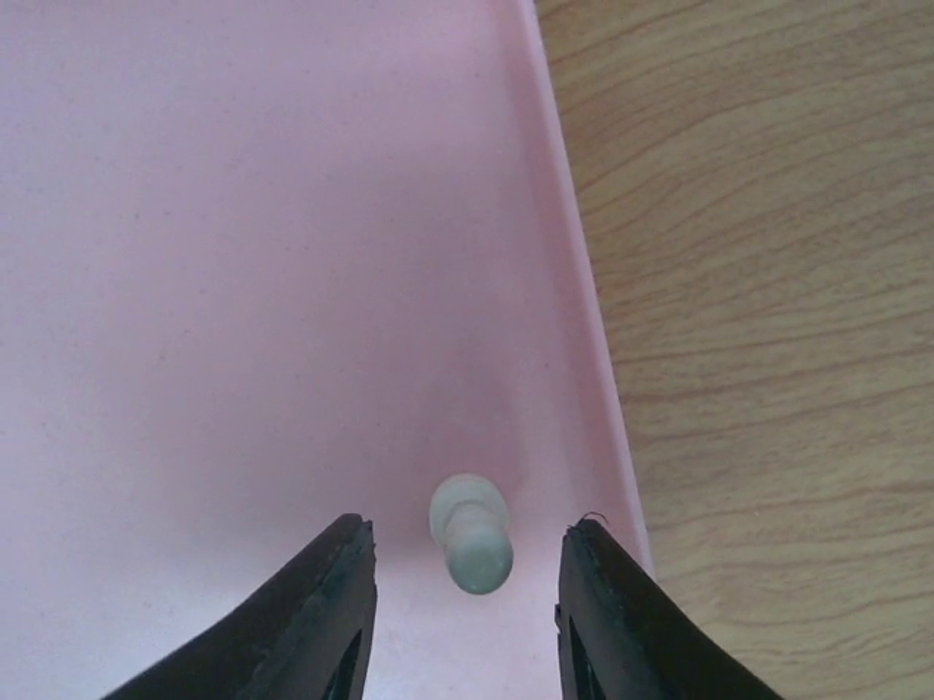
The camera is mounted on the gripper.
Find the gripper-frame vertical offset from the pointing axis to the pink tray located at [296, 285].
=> For the arm to point straight at the pink tray located at [296, 285], its up/down shift in the gripper's own frame is 3.5 cm up.
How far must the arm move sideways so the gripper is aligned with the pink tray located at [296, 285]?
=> For the pink tray located at [296, 285]: 3.5 cm to the left.
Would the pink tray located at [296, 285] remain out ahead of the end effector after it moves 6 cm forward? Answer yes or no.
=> no
